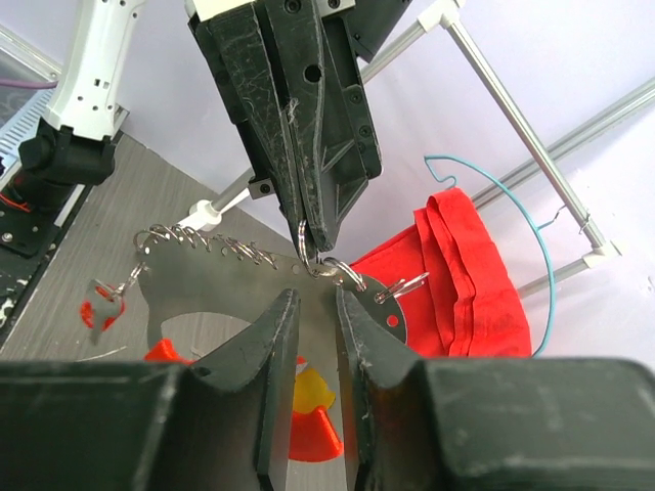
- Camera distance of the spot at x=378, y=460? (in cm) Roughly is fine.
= 6
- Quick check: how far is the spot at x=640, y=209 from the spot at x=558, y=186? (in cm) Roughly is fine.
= 25
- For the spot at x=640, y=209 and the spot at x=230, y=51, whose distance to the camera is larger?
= spot at x=640, y=209
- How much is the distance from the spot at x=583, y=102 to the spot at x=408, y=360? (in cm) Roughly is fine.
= 96
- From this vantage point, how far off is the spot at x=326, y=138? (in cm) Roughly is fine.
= 21
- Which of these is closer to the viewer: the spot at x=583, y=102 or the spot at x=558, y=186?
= spot at x=558, y=186
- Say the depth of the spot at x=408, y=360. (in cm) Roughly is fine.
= 8
